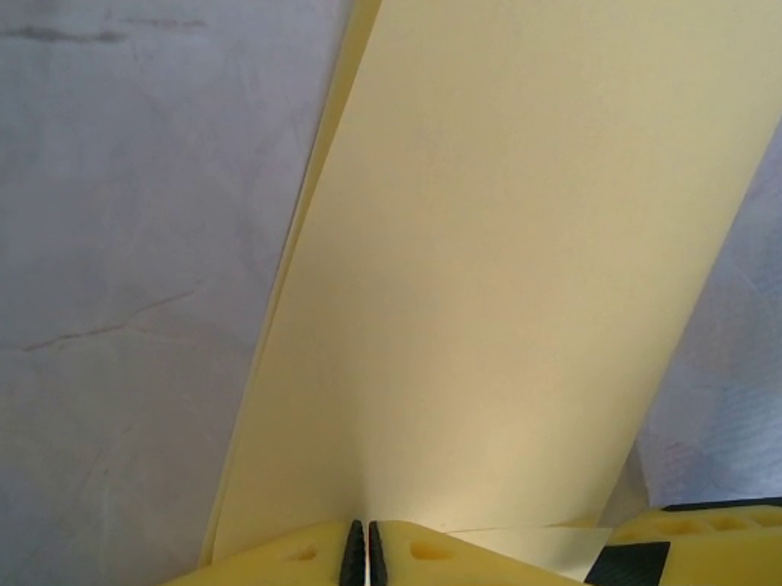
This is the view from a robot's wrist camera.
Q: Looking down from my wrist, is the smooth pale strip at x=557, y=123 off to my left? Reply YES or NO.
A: NO
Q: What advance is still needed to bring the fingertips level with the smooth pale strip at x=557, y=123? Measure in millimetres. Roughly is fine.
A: 27 millimetres
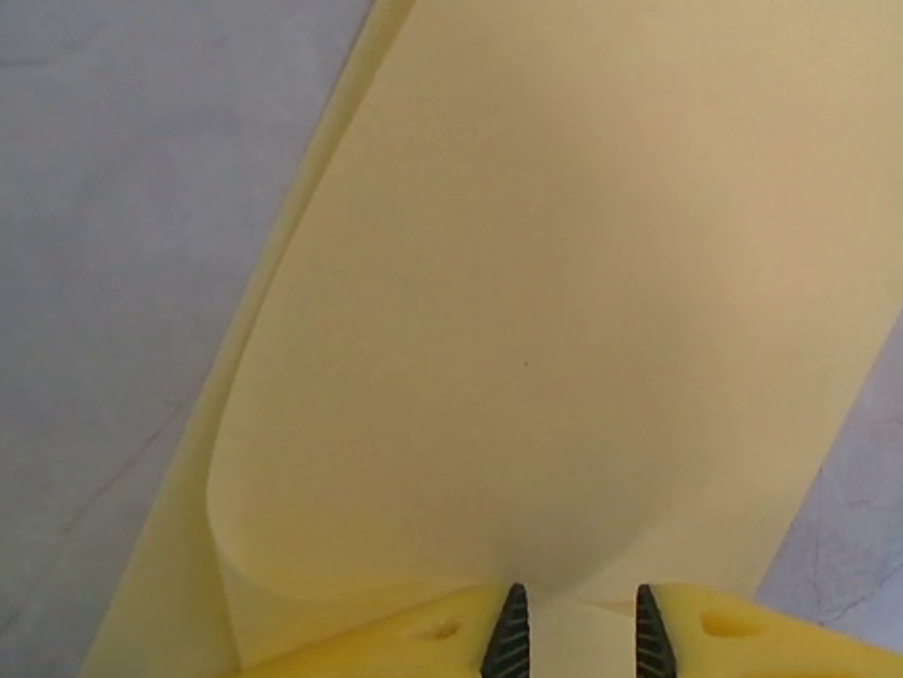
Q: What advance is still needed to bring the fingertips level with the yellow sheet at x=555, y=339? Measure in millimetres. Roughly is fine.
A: 7 millimetres
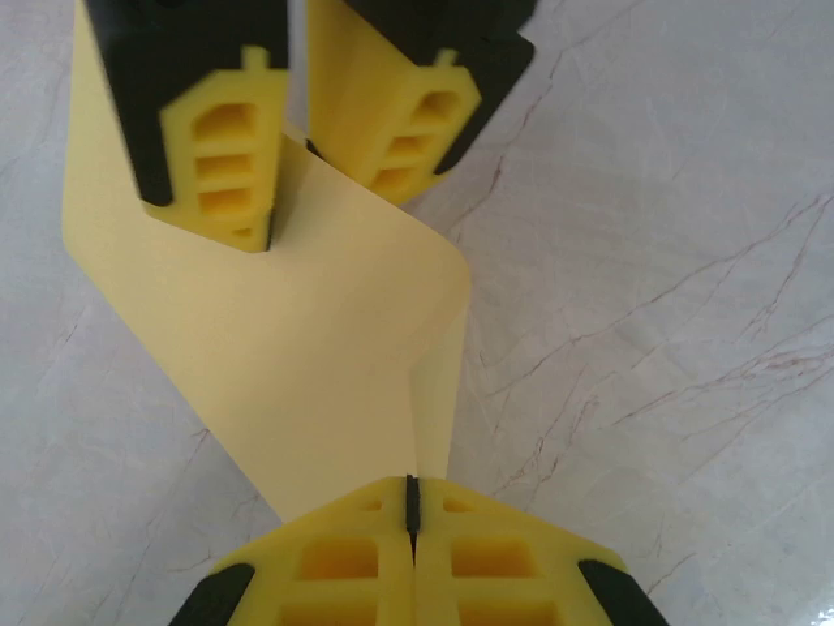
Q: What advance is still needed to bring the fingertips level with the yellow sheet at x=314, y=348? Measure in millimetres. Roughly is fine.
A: 49 millimetres
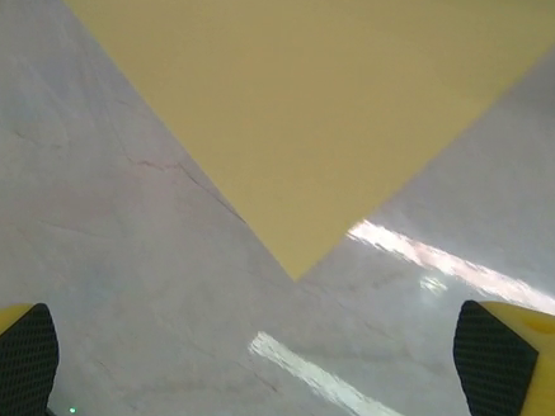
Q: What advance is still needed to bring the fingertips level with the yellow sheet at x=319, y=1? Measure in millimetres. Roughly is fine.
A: 96 millimetres
